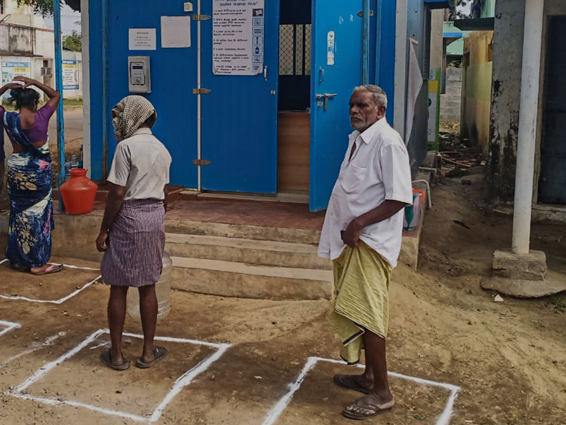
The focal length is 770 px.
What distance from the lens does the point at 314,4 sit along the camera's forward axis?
22.3 feet

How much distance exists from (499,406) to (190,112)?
15.8 feet

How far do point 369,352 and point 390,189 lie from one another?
927mm

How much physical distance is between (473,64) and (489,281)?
11.5m

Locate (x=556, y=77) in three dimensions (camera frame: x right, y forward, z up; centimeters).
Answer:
(325, 937, 161)

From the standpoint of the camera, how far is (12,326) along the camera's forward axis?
556 cm

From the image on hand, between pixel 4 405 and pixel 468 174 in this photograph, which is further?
pixel 468 174

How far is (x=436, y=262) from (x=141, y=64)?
3.67 m

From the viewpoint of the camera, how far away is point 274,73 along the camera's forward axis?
25.8 feet

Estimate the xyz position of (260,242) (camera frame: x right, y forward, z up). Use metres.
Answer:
(-0.20, 6.74, -0.27)

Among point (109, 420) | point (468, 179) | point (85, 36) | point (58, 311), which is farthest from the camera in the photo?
point (468, 179)

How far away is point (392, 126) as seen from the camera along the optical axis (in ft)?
26.9

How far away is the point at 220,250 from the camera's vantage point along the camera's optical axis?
21.7ft

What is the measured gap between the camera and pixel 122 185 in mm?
4506

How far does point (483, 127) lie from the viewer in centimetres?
1574

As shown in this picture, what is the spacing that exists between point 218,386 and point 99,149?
4.59 m

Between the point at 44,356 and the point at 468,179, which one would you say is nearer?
the point at 44,356

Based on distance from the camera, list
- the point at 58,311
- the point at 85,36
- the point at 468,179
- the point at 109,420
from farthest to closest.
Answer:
the point at 468,179, the point at 85,36, the point at 58,311, the point at 109,420

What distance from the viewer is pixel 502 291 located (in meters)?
6.90

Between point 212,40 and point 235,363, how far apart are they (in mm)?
4093

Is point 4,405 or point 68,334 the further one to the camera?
point 68,334

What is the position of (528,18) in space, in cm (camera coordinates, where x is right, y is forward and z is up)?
(211, 676, 167)

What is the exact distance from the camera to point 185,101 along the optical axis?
8.14 m
